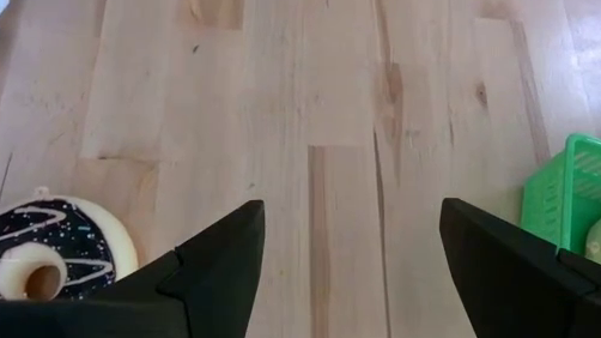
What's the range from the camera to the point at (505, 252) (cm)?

7.3 cm

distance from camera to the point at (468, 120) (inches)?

10.4 in

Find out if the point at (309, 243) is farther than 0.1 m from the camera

yes

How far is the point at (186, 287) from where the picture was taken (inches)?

2.5 in

